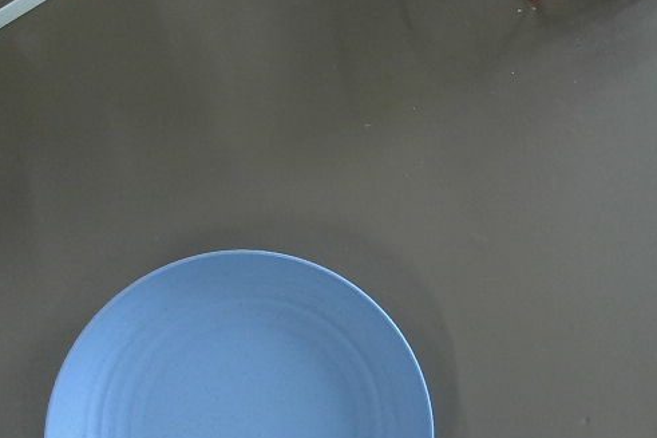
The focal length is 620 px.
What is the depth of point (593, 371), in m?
0.402
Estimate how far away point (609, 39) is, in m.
0.408
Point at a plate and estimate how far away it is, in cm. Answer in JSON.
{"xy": [240, 414], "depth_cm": 38.9}
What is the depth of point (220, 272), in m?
0.373
